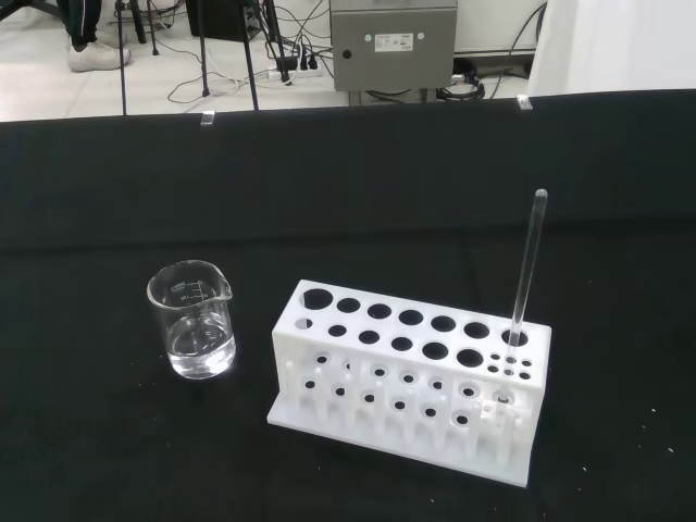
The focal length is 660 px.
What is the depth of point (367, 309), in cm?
58.5
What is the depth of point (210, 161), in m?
0.948
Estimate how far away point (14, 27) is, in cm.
334.8
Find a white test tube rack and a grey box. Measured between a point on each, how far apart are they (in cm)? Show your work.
White test tube rack: pixel (414, 376), depth ≈ 54.8 cm
Grey box: pixel (393, 44), depth ≈ 237.7 cm
Difference across the image ≈ 87.8 cm
Depth difference = 237.7 - 54.8 = 182.9 cm
Straight-line distance = √(difference across the image² + depth difference²) = √(87.8² + 182.9²) = 202.9 cm
